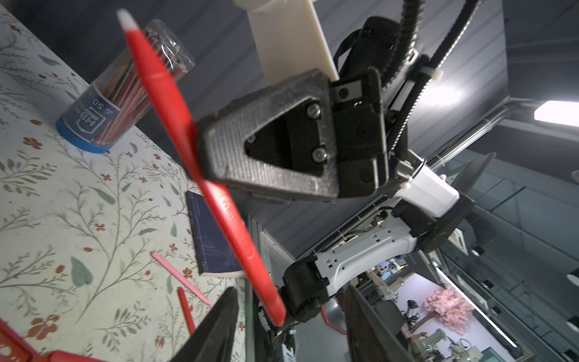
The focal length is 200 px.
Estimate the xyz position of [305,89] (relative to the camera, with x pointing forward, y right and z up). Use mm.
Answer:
(89, 7, 37)

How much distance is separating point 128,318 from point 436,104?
846mm

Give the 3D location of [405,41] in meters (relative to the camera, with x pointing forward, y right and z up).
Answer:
(0.105, 0.060, 0.067)

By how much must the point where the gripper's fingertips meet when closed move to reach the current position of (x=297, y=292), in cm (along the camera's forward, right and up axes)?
(26.5, 1.4, -13.6)

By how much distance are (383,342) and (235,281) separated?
1.313 feet

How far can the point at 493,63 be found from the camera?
0.62 meters

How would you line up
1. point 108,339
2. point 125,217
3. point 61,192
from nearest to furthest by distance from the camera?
point 108,339 → point 61,192 → point 125,217

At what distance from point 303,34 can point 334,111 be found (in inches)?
1.70

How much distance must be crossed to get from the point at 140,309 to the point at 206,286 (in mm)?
110

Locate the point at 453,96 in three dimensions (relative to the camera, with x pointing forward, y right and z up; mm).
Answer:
(638, 516, 248)

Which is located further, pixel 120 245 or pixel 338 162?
pixel 120 245

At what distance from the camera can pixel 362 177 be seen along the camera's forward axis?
0.10m

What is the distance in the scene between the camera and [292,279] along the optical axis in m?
0.38

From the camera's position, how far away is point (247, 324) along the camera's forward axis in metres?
0.36

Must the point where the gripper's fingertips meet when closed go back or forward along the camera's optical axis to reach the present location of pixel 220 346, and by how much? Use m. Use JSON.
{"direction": "back", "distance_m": 0.021}

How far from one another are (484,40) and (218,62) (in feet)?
2.45

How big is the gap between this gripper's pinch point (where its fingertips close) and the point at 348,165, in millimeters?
66

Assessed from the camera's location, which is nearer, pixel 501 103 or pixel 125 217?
pixel 125 217

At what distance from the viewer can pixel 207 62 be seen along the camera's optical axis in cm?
47.6

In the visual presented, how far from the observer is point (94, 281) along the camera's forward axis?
0.709ft

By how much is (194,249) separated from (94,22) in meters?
0.48

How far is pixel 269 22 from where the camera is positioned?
0.11m

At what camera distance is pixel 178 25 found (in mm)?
440

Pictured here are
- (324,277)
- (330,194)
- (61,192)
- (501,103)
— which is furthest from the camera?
(501,103)

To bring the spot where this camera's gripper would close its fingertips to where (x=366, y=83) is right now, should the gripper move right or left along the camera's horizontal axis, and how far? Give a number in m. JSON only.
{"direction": "right", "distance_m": 0.041}

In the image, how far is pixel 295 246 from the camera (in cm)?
76.7

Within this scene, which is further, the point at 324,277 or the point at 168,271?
the point at 324,277
